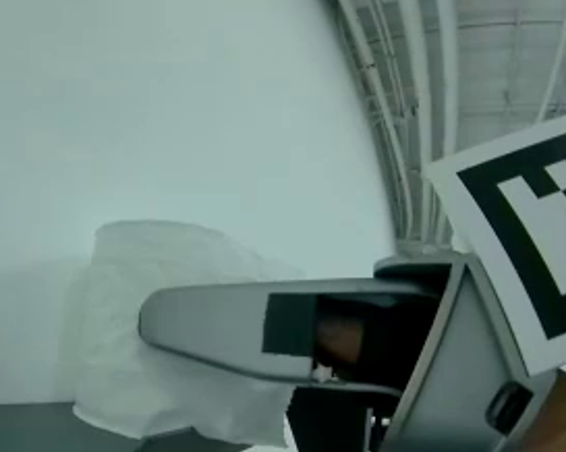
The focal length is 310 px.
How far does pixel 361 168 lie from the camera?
146.3 cm

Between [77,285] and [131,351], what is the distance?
0.079 m

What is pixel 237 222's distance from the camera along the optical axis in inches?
14.29

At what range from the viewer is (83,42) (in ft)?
0.658

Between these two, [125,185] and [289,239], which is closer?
[125,185]

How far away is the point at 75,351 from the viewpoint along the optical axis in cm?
14.7

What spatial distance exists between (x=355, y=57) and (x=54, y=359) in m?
1.971

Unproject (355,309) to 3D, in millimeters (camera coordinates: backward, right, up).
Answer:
(-96, 23, -25)

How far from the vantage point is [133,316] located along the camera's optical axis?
119 mm

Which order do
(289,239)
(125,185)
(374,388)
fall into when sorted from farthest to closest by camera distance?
1. (289,239)
2. (125,185)
3. (374,388)

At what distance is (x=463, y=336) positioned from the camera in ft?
0.255

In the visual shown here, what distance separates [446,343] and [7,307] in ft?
0.616

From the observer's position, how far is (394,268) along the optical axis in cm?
8.7

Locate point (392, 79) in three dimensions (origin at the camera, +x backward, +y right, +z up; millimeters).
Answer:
(-1859, 636, 840)

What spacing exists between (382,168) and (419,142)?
0.367m

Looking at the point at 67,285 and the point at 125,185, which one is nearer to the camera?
the point at 67,285

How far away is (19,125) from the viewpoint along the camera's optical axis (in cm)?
14.5

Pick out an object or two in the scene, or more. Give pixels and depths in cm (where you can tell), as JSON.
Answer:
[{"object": "holder", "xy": [5, 450]}, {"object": "roll", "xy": [123, 368], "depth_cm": 11.1}]
